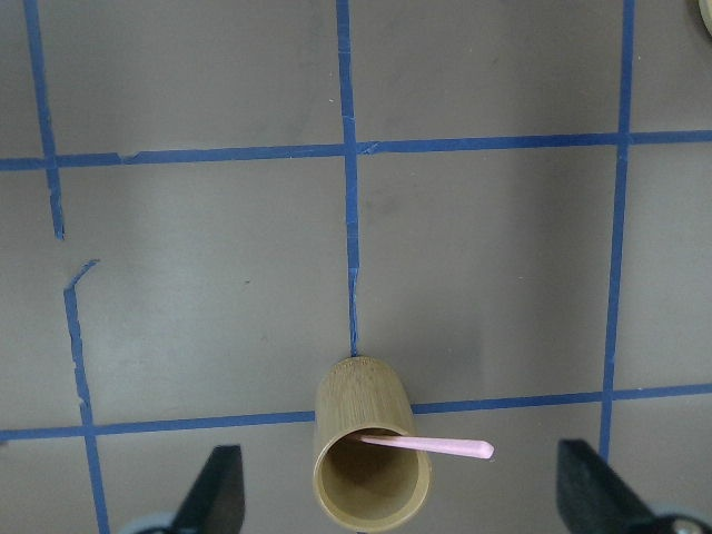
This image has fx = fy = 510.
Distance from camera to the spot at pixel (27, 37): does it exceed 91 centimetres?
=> no
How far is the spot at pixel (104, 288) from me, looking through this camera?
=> 43.9 centimetres
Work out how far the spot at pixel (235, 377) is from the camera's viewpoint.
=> 46.2 centimetres
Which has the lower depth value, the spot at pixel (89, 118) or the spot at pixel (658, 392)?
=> the spot at pixel (89, 118)
